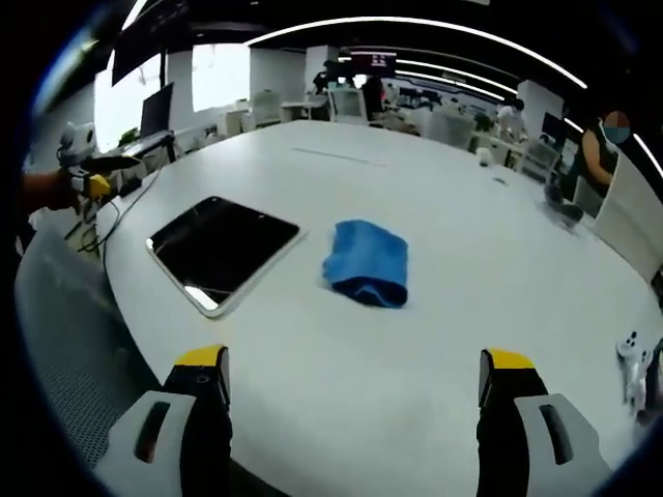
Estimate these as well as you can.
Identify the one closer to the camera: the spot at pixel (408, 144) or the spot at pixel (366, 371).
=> the spot at pixel (366, 371)
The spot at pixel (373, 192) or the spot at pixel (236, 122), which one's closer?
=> the spot at pixel (373, 192)
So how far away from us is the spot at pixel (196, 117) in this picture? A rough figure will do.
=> 129 inches
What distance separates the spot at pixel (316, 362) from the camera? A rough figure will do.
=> 6 inches
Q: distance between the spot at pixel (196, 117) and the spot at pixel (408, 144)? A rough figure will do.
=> 197 inches
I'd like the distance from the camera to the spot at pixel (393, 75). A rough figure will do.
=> 81 inches
